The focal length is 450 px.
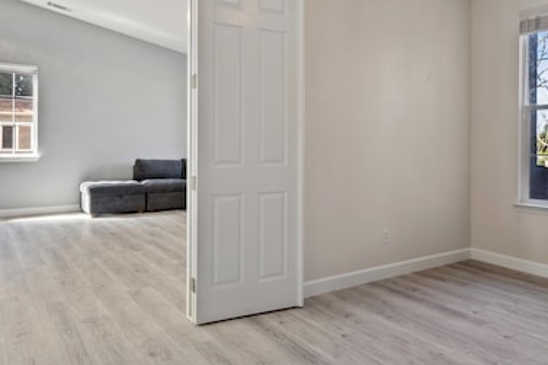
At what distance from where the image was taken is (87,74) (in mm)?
7844

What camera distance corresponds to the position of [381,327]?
303cm

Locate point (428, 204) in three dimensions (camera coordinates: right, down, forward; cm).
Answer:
(149, 20, 436)

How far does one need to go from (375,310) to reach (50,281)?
2.74m

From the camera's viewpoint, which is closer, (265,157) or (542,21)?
(265,157)

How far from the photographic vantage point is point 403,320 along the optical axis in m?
3.14

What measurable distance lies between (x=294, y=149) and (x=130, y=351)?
5.50ft

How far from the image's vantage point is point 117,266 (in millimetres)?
4513

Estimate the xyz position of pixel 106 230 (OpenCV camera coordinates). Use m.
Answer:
(-2.23, 0.62, 6.26)

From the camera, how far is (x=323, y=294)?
145 inches

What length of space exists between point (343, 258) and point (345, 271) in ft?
0.36

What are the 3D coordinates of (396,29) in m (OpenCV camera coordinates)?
(1.11, -1.39, 3.97)

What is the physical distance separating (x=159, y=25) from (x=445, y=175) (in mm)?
4786

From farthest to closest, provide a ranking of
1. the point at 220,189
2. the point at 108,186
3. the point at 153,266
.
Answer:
the point at 108,186
the point at 153,266
the point at 220,189

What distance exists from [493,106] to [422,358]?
110 inches

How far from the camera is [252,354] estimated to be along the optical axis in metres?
2.70

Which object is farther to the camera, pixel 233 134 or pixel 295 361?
pixel 233 134

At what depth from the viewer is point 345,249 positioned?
3.83 m

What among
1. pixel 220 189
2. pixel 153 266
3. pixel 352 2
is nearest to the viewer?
pixel 220 189

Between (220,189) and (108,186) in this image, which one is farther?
(108,186)

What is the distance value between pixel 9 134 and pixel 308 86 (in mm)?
6006

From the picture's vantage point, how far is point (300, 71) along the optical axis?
3302 millimetres

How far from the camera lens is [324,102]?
361 centimetres
